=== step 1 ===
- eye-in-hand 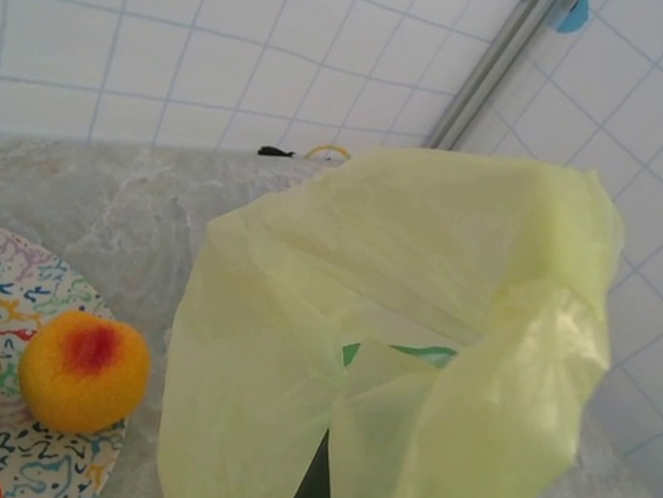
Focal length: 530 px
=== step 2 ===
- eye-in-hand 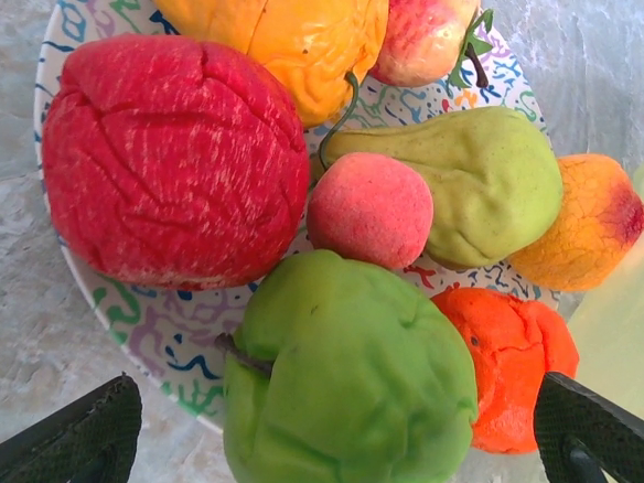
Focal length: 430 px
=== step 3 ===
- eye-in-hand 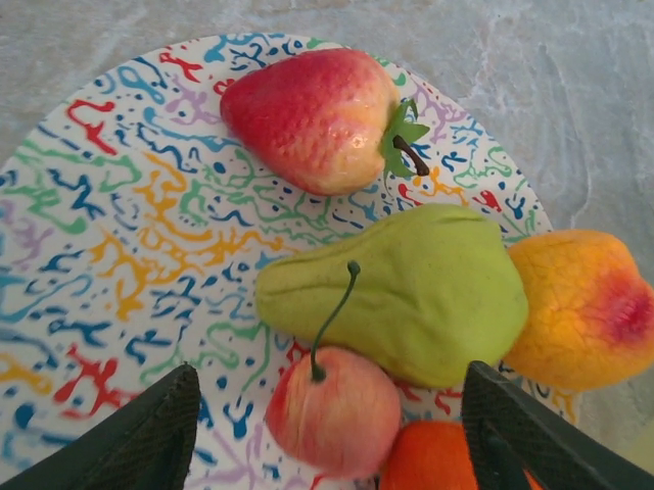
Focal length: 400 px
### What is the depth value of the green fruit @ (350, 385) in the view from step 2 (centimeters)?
9

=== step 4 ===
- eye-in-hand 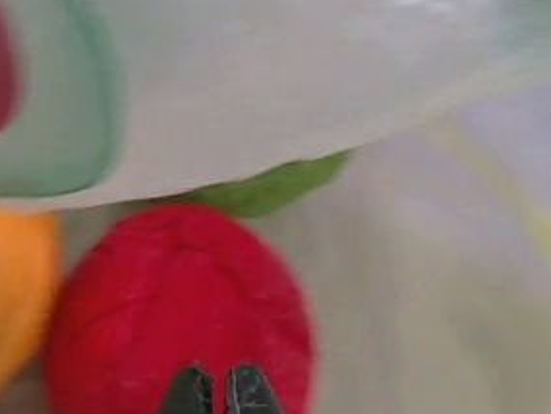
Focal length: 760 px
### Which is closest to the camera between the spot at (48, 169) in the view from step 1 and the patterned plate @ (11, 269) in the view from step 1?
patterned plate @ (11, 269) in the view from step 1

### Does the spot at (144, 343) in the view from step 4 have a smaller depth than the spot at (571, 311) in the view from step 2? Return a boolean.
true

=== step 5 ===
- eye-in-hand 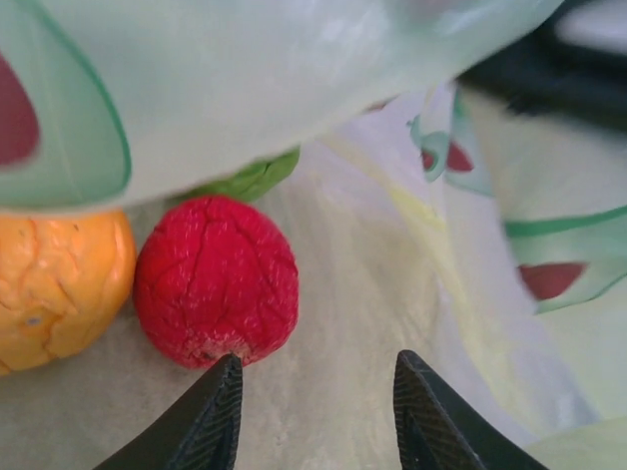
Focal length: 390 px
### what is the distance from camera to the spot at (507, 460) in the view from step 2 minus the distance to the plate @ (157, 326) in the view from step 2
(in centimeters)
7

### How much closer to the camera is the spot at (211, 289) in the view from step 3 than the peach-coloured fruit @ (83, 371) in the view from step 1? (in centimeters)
12

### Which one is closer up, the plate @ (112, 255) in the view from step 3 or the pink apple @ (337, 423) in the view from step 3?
pink apple

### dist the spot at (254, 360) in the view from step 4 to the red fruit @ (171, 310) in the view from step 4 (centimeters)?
2

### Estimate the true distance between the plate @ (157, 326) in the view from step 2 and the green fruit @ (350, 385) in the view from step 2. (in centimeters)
7

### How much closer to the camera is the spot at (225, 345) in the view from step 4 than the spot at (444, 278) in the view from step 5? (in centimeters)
15

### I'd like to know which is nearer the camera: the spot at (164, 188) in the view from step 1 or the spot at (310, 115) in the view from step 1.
spot at (164, 188) in the view from step 1

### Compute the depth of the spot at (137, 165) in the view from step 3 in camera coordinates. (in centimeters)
16

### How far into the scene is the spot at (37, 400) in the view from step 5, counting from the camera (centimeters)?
13

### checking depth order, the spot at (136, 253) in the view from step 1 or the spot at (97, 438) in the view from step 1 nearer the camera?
spot at (97, 438) in the view from step 1

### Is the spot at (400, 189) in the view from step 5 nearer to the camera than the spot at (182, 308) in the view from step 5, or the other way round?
spot at (182, 308) in the view from step 5

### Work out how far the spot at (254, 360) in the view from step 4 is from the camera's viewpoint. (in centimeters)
16

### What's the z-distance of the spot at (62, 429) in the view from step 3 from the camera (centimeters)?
13

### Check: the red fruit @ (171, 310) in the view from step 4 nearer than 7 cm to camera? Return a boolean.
false

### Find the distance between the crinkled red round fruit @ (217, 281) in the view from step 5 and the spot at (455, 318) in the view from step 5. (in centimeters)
22

